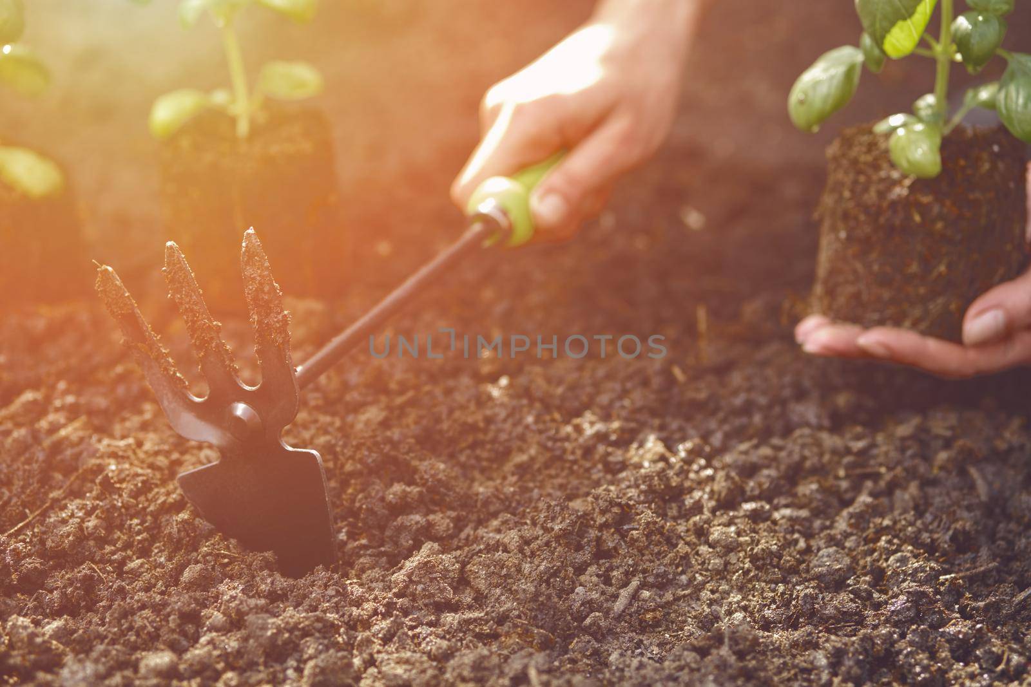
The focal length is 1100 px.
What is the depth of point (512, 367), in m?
0.560
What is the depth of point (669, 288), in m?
0.630
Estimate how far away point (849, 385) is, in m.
0.548
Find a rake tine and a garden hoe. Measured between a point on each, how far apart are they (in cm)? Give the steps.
Rake tine: at (269, 331), depth ~ 42.7 cm
Garden hoe: at (258, 417), depth ~ 42.9 cm
Difference in the image plane ~ 3.4 cm
Depth difference = 42.9 - 42.7 = 0.2 cm
Straight-line distance = sqrt(difference in the image plane**2 + depth difference**2) = sqrt(3.4**2 + 0.2**2) = 3.4 cm
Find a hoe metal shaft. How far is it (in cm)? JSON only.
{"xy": [394, 301], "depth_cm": 47.2}
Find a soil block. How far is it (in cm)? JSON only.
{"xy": [917, 231], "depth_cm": 50.1}
